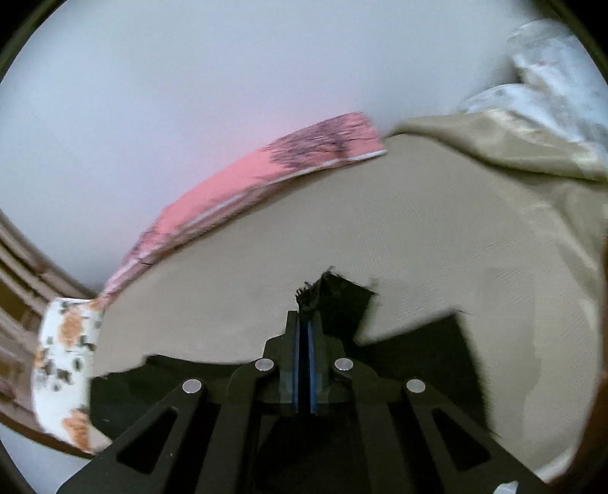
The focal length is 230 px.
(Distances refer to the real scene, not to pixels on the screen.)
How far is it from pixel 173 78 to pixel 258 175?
1.104 feet

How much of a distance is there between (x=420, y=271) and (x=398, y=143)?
0.327m

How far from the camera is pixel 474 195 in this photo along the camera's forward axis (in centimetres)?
30.6

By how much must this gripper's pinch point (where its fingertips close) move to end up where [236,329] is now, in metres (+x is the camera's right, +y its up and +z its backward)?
(-0.112, -0.082, -0.233)

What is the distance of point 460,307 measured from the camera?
23.7 centimetres

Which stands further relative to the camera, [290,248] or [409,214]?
[290,248]

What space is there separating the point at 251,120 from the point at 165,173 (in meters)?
0.288

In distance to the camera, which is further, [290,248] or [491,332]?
[290,248]

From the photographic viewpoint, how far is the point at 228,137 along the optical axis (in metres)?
0.507

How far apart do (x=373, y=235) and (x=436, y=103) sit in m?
0.461

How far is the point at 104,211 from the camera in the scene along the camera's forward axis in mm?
590

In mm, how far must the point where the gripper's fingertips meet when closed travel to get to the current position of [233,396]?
69

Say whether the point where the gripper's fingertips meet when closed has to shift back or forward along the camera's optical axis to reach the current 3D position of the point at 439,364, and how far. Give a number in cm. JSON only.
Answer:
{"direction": "forward", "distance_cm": 8.2}

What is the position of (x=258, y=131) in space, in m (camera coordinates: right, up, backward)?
(-0.110, 0.307, -0.504)

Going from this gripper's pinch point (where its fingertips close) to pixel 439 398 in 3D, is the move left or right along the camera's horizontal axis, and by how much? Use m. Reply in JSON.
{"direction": "right", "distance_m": 0.045}

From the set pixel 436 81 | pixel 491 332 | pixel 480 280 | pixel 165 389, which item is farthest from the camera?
pixel 436 81

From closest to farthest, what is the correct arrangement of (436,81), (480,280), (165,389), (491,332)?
(491,332) → (480,280) → (165,389) → (436,81)

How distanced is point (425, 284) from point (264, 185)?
1.071 feet

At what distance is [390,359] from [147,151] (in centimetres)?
70.7

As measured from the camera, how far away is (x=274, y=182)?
42.3 centimetres

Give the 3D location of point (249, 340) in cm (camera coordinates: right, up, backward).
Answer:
(-8.3, -12.9, -34.0)

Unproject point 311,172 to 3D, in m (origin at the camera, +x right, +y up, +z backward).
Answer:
(0.019, 0.191, -0.503)

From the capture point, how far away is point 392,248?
1.072 feet

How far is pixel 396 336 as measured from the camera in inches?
10.04

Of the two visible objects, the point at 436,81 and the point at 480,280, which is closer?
the point at 480,280

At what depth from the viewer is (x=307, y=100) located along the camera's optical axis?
1.497ft

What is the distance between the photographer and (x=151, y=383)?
0.335 meters
